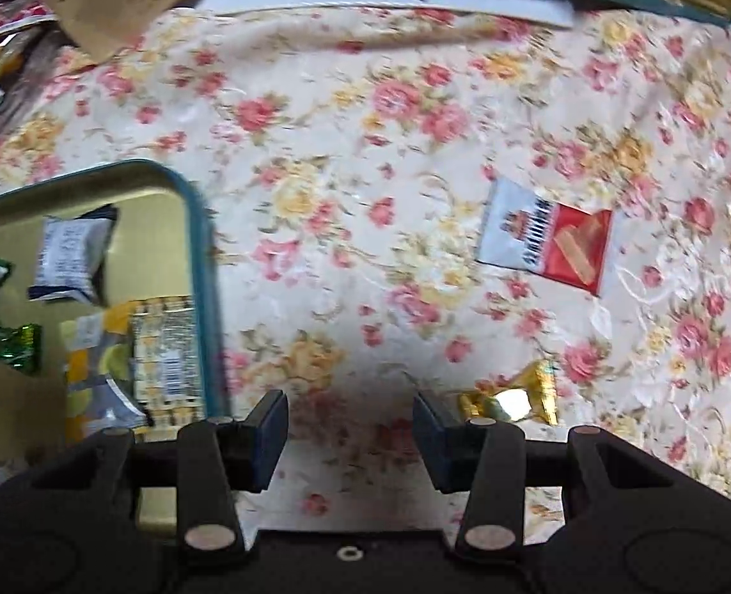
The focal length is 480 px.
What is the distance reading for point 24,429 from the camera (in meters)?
0.239

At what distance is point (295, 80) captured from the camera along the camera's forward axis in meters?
0.256

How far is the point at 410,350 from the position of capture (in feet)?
0.796

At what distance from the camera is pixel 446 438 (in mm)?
97

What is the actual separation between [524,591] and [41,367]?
0.957 feet

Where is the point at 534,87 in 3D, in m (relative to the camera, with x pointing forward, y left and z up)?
(0.253, -0.101, 0.124)

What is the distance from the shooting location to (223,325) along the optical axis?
0.245m

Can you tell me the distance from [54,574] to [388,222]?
22.5 cm

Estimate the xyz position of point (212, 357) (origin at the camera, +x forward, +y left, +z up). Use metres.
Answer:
(0.227, 0.076, -0.030)

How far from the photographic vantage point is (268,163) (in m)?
0.252

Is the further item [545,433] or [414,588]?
[545,433]

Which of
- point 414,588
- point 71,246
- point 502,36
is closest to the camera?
point 414,588

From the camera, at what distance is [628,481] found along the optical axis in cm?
7.3

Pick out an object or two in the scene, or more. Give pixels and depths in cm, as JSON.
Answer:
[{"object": "tray", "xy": [204, 249], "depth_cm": 23.1}, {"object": "gold-wrapped candy", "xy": [511, 396], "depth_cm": 23.3}]

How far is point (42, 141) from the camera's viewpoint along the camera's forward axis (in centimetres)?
24.0

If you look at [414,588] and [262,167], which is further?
[262,167]

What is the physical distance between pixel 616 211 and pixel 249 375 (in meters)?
0.224

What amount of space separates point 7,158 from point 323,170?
211 millimetres
